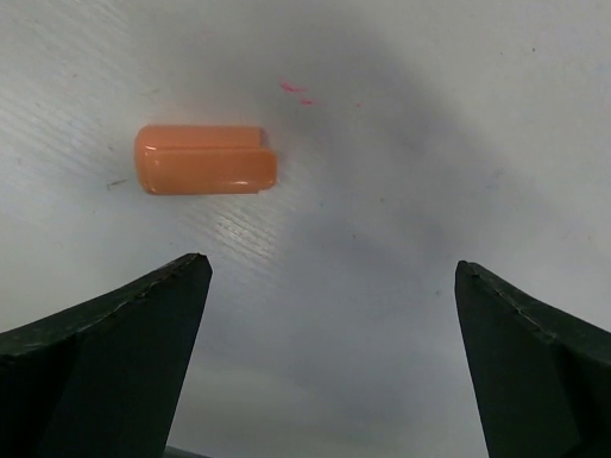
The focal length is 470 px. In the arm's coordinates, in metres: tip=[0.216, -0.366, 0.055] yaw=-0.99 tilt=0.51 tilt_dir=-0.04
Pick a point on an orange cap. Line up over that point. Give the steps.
Orange cap: pixel (203, 157)
Where the gripper would land: (299, 212)
Offset right in the picture: about -0.033 m
Offset up in the picture: about 0.031 m
Picture right, in the arm's axes = (cos(yaw), sin(yaw)) = (cos(-0.99), sin(-0.99)) = (0.549, -0.836)
Picture up, in the arm's axes = (-sin(yaw), cos(yaw)) = (0.836, 0.549)
Move = offset right * picture right + offset up * picture up = -0.033 * (0.549, -0.836) + 0.031 * (0.836, 0.549) = (0.008, 0.045) m
Target = tip + move = (0.216, -0.366) + (0.008, 0.045) = (0.224, -0.321) m
Length of the move = sqrt(0.008^2 + 0.045^2) = 0.046 m
Lined up to begin with (within 0.02 m)? 0.046 >= 0.02, so no
